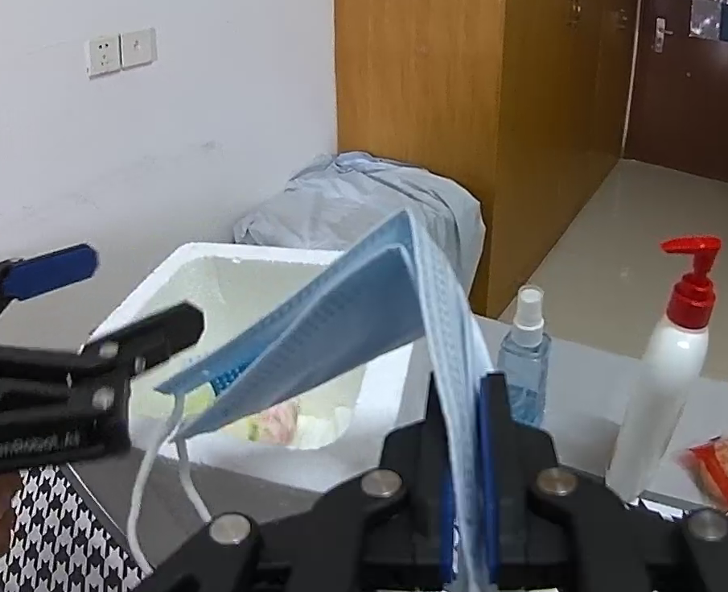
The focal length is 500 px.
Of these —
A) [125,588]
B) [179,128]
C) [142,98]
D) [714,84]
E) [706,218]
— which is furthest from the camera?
[714,84]

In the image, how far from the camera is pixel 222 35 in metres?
1.14

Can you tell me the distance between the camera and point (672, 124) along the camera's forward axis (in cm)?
292.0

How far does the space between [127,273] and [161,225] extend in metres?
0.15

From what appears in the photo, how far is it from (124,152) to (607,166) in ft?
9.57

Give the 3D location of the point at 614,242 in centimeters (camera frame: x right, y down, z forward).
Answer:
(121.6, -25.1, 217.4)

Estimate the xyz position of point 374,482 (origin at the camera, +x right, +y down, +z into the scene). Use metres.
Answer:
(0.001, 0.032, 0.081)

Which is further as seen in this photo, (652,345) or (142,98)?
(142,98)

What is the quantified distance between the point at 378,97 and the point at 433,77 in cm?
21.8

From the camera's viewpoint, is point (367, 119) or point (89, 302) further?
point (367, 119)

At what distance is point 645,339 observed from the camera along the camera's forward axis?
156.3 cm

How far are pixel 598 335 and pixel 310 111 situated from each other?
1.26m

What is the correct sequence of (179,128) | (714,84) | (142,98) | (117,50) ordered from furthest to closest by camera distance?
1. (714,84)
2. (179,128)
3. (142,98)
4. (117,50)

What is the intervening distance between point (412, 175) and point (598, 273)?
103.6cm

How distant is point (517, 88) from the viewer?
1310mm

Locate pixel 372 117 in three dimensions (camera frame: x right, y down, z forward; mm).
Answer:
(13, -575, 1530)

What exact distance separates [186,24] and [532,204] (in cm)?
134.3

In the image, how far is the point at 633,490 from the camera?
29.5cm

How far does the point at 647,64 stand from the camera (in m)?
2.82

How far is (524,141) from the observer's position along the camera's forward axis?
1482 millimetres

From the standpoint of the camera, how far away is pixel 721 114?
2.65 m

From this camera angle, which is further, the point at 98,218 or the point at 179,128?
the point at 179,128

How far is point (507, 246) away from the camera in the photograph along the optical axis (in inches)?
63.56
